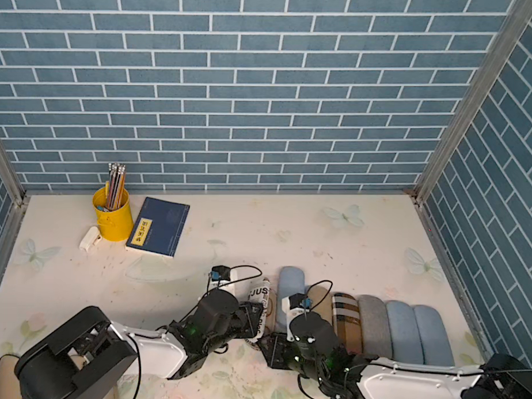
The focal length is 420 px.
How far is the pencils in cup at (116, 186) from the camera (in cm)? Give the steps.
True size ≈ 12.3 cm
Edges: (115, 210), (117, 162)
Apparent size = √((117 − 115)² + (210 − 162)²) = 48 px
Depth = focal length × true size ÷ apparent size = 420 × 12.3 ÷ 48 = 107.6 cm
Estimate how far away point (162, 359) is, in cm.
61.3
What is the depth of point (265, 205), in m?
1.216
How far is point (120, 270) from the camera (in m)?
1.063
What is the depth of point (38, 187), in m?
1.256
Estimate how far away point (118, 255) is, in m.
1.091
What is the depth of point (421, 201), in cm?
127.7
